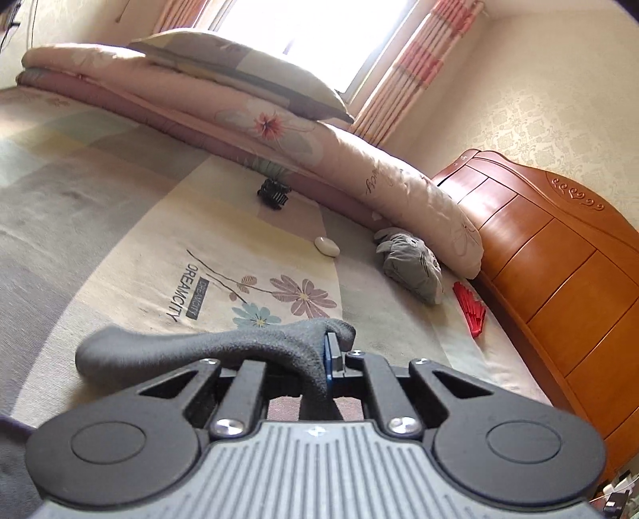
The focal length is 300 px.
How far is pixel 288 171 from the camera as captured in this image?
80.7cm

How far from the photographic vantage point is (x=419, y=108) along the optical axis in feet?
7.222

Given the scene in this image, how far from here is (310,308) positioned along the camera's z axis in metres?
0.445

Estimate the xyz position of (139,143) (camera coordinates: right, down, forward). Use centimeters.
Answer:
(-42.1, -30.1, 57.1)

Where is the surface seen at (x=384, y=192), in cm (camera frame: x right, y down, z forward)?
(19.7, -22.7, 83.6)

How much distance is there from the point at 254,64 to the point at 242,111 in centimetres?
18.1

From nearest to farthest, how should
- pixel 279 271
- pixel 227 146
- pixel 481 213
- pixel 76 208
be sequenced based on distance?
pixel 76 208
pixel 279 271
pixel 227 146
pixel 481 213

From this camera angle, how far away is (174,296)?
1.030 feet

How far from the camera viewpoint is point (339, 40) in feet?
6.491

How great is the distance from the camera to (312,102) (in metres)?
0.776

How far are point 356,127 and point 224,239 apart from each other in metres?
2.121

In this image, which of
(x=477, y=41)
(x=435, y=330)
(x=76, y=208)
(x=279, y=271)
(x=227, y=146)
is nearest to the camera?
(x=76, y=208)

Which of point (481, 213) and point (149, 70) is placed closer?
point (149, 70)

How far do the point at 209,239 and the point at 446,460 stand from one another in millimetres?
447

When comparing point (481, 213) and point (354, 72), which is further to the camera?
point (354, 72)

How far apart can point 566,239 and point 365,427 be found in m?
1.221

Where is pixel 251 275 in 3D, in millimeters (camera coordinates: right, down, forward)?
(-96, 7, 434)

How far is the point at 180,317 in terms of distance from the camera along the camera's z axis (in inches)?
11.69

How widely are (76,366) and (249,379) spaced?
209mm

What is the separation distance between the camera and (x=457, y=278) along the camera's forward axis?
104.0cm

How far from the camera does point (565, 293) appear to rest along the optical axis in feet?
2.456

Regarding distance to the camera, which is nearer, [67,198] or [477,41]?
[67,198]

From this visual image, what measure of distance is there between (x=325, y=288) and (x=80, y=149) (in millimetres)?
565
